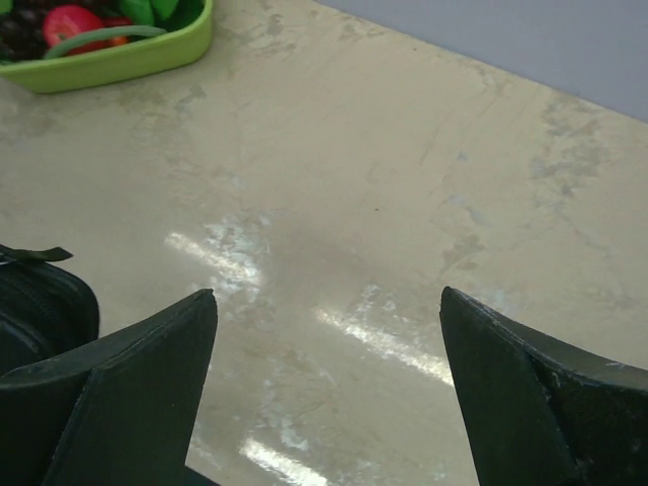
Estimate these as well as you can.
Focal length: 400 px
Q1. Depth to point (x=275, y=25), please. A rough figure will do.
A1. ~26 inches.

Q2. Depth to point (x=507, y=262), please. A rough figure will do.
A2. ~21 inches.

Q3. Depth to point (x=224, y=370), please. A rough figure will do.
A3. ~19 inches.

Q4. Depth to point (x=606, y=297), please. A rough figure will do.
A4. ~20 inches.

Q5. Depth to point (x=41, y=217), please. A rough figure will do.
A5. ~22 inches.

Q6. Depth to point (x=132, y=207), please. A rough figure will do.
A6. ~22 inches.

